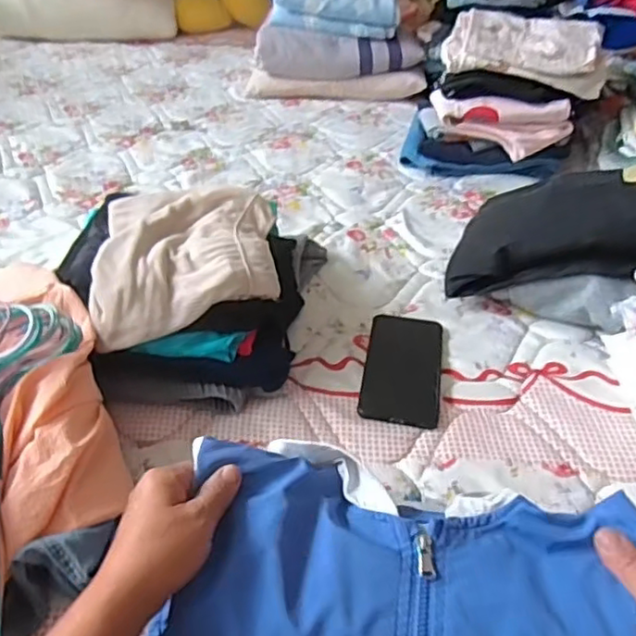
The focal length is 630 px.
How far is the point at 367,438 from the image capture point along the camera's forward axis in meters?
0.594

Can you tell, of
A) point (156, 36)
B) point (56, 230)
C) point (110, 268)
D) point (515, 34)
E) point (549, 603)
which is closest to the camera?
point (549, 603)

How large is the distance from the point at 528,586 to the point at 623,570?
0.201 ft

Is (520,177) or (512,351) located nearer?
(512,351)

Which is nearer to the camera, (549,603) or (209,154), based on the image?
(549,603)

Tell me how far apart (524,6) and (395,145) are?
33.1 centimetres

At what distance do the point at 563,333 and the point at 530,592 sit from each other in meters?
0.393

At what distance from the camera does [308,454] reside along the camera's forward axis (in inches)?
18.60

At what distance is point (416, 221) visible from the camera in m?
0.928

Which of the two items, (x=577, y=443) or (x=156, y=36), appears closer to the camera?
(x=577, y=443)

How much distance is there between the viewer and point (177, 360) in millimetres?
585

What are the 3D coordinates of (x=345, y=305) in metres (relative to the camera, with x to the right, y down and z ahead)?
(0.030, -0.011, 0.758)

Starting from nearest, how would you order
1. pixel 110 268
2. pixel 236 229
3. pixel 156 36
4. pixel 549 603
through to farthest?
pixel 549 603
pixel 110 268
pixel 236 229
pixel 156 36

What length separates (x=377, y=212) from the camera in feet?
3.100

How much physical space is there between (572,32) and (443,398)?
0.668 m

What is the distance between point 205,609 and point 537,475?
333mm

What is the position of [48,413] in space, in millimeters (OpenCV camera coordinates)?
(-217, 77, 480)

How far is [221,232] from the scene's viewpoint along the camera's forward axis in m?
0.644

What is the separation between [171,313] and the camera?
0.563m

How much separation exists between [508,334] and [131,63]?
1113mm

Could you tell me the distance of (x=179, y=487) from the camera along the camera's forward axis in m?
0.399

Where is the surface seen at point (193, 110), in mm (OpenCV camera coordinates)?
(-248, -397, 1245)

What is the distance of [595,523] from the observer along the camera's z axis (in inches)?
17.21
